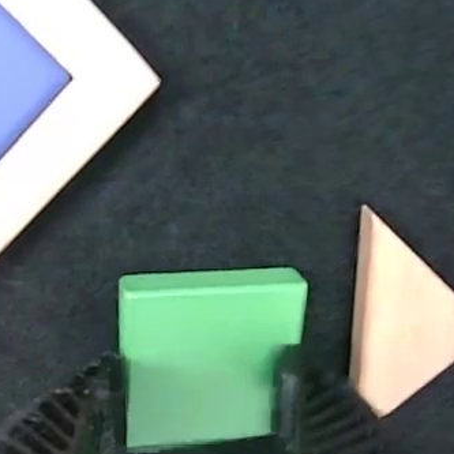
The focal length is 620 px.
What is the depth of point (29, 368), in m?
0.14
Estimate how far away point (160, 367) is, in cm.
12.9
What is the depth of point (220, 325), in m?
0.13
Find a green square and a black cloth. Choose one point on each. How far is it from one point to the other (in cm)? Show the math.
Green square: pixel (203, 334), depth ≈ 12.7 cm
Black cloth: pixel (446, 101), depth ≈ 11.5 cm
Gap across the image ≈ 6.2 cm
Depth gap = 12.7 - 11.5 = 1.2 cm
Distance = √(gap across the image² + depth gap²) = √(6.2² + 1.2²) = 6.3 cm
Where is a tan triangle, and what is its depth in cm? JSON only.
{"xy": [416, 326], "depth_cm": 13.3}
